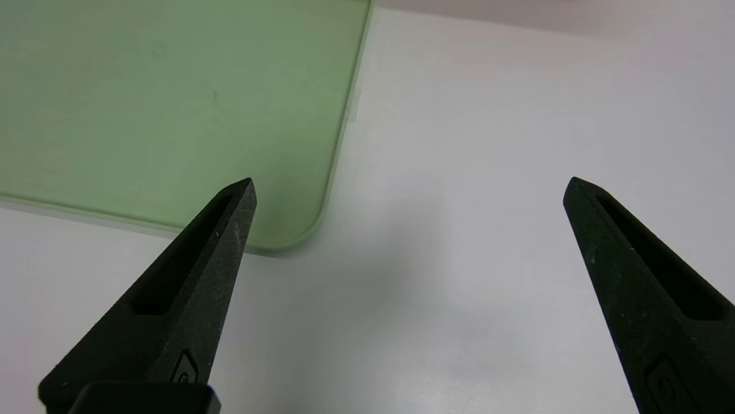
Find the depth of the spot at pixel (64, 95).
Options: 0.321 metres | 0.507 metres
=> 0.321 metres
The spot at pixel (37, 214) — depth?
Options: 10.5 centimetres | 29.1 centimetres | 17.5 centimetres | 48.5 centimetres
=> 29.1 centimetres
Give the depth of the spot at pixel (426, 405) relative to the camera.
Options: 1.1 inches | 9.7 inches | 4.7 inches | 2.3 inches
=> 9.7 inches
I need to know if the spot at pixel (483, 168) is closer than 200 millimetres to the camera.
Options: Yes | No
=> No
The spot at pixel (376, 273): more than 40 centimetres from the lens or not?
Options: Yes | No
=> No
